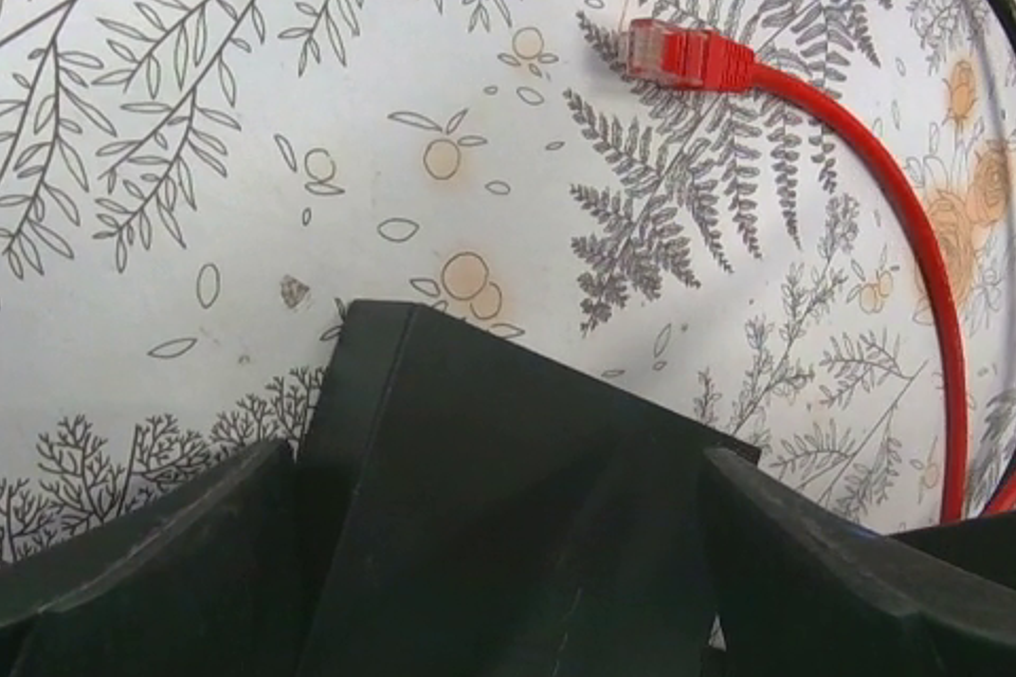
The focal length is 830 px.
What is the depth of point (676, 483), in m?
0.175
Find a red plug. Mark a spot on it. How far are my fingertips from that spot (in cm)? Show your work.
Where the fingertips would meet: at (492, 465), depth ≈ 14.9 cm
Red plug: at (674, 56), depth ≈ 19.2 cm
Ahead = object depth - fingertip depth = 19.2 - 14.9 = 4.3 cm
Right of the fingertips ≈ 4.2 cm
Down from the fingertips ≈ -9.0 cm
Distance = √(ahead² + right² + down²) = √(4.3² + 4.2² + (-9.0)²) = 10.8 cm
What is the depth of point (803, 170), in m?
0.235
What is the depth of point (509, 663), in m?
0.152
